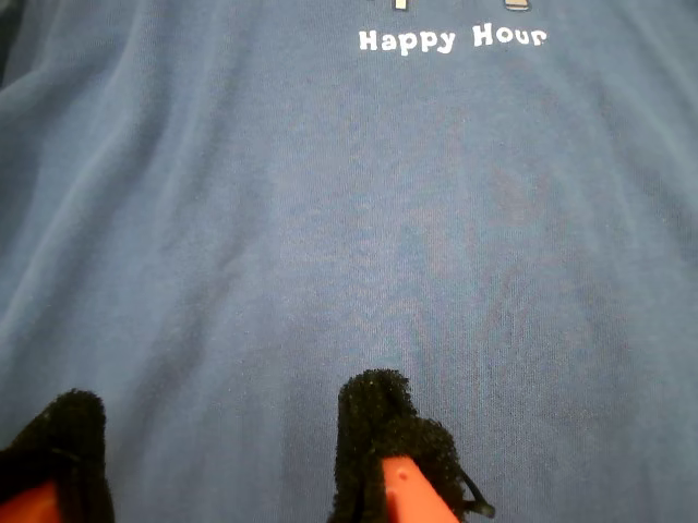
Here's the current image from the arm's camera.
Less than 5cm between the lens and the spot at (x=662, y=344)?
A. Yes
B. No
=> B
How far back from the lens is the spot at (x=564, y=265)?
A. 62.5cm
B. 13.1cm
C. 28.7cm
=> B
What is the Euclidean distance between the spot at (x=374, y=186) and the spot at (x=409, y=179) (cm)?
=> 1.3cm
Report the depth value at the spot at (x=538, y=150).
A. 8.1cm
B. 14.0cm
=> B
